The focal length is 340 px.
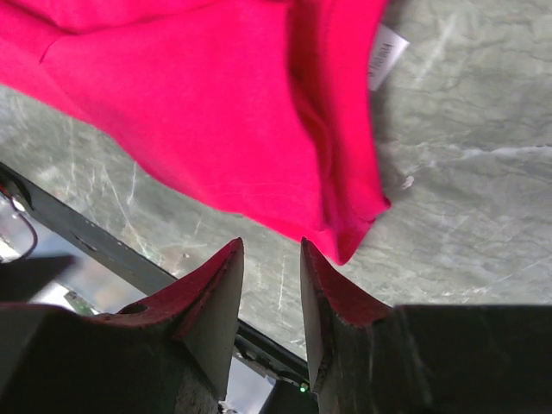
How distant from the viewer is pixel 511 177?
0.139 m

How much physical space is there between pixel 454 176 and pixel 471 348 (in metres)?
0.137

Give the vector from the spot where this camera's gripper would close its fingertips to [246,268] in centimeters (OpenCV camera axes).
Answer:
(-2.8, 3.9, 16.0)

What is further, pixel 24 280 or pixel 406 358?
pixel 24 280

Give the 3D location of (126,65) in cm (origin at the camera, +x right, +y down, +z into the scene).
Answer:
(-8.7, -7.8, 18.8)

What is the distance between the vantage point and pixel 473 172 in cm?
14.6

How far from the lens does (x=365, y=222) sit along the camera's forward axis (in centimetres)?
18.5

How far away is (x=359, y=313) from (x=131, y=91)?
18.8cm

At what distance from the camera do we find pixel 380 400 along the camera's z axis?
42mm

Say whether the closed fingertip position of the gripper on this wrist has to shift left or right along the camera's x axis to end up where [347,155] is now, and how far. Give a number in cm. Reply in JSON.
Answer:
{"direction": "right", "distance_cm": 3.7}

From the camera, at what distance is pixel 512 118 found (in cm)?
12.6

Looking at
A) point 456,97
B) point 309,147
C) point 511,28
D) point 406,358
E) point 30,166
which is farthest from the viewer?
point 30,166

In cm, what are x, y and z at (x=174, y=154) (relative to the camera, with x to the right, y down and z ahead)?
(-6.9, -3.2, 21.7)

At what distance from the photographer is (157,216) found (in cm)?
34.1

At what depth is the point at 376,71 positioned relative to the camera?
0.140m

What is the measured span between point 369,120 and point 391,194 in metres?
0.046

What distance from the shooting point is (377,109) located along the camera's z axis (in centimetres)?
15.1

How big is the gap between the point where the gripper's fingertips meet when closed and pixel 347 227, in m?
0.059

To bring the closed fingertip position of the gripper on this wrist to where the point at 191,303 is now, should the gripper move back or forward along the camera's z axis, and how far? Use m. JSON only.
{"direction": "back", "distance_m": 0.069}

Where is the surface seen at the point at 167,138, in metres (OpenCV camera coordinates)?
(-0.072, -0.042, 0.211)

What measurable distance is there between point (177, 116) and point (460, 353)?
195 mm

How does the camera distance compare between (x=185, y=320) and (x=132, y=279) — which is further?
(x=132, y=279)

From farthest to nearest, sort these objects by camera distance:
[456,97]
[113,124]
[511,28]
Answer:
[113,124] > [456,97] > [511,28]

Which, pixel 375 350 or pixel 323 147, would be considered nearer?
pixel 375 350

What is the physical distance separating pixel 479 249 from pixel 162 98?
18.9 cm

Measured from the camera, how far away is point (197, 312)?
0.076 metres

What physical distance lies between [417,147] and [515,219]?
54 millimetres
